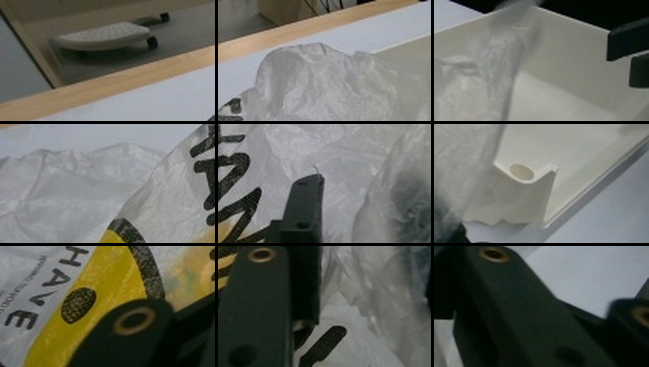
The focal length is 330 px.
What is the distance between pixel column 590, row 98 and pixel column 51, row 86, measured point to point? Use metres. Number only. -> 1.547
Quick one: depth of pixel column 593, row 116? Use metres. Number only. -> 0.392
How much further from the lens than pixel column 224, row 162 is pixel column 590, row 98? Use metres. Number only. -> 0.258
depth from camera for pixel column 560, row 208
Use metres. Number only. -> 0.265
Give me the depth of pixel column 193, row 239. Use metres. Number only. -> 0.130
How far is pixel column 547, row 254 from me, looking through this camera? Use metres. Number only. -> 0.265
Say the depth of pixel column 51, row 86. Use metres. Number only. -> 1.187
